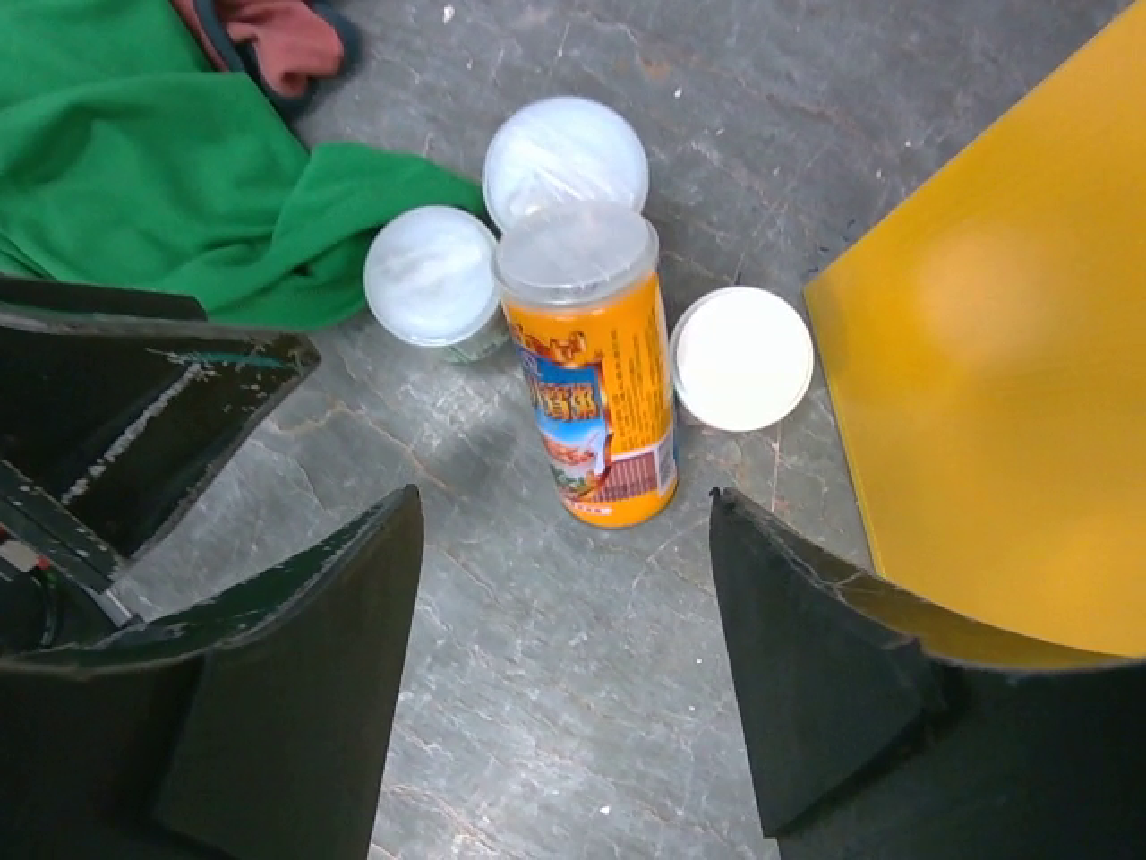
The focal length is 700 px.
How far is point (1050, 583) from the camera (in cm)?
22.3
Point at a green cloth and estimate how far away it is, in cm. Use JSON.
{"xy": [153, 174], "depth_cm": 36.2}
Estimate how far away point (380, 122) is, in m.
0.407
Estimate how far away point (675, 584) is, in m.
0.386
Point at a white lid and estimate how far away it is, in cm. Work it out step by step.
Pixel: (742, 341)
Endpoints: (742, 287), (742, 430)
Size in pixels = 430 − 287 = 143 px
True size ≈ 6.6 cm
Depth = focal length × true size ÷ size in pixels = 700 × 6.6 ÷ 143 = 32.3 cm
